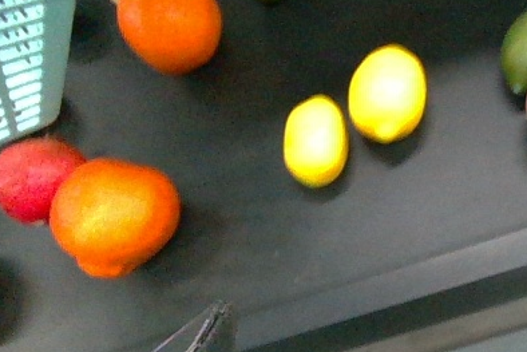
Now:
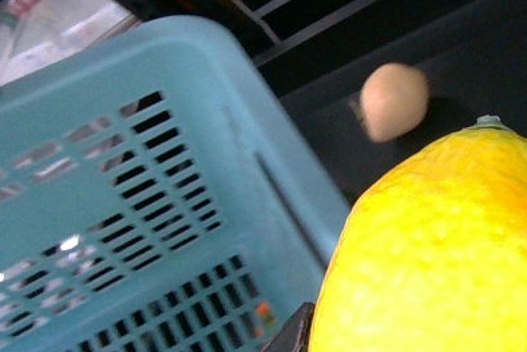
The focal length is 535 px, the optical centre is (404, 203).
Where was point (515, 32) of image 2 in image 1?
out of view
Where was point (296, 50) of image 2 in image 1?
out of view
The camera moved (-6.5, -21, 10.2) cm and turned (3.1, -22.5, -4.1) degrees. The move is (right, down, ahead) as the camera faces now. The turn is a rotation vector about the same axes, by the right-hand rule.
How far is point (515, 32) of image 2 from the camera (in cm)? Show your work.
In image 1: out of view, so can't triangulate
Estimated depth ~ 64.9 cm
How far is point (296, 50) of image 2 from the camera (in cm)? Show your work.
In image 1: out of view, so can't triangulate
Estimated depth ~ 77.1 cm
